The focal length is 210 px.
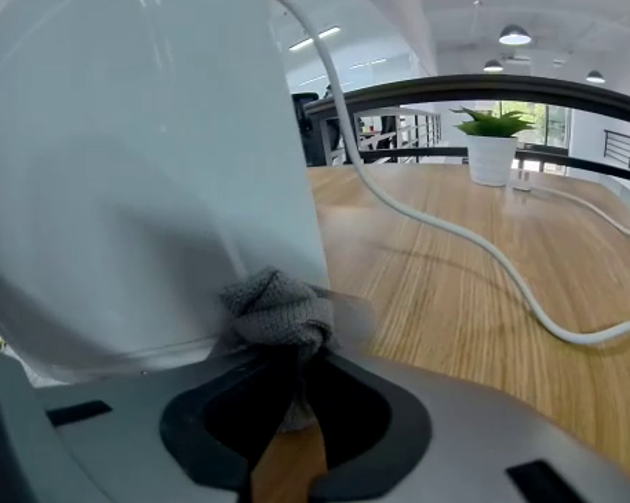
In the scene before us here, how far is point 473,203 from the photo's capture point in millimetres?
297

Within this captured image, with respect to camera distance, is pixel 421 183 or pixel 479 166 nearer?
pixel 479 166

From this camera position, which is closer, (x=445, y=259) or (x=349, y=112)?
(x=445, y=259)

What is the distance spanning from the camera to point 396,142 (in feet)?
6.022

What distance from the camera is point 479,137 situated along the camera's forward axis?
12.00 inches

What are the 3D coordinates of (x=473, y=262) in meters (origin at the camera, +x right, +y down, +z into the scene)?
(0.161, 0.012, 0.185)

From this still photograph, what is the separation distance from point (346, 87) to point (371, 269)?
5.509m

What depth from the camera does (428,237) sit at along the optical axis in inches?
9.39

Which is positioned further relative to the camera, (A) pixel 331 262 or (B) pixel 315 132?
(B) pixel 315 132

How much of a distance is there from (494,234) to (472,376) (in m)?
0.197

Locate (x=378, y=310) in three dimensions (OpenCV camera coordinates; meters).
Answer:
(0.051, 0.048, 0.162)

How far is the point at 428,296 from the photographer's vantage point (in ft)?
0.535

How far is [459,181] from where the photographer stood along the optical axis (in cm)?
40.0

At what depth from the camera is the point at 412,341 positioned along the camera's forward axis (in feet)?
0.435

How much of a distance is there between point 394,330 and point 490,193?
1.186ft

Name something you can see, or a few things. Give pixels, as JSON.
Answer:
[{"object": "black railing", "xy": [582, 101]}]

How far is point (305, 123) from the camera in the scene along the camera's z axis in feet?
3.048

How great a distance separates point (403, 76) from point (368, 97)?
15.725 feet
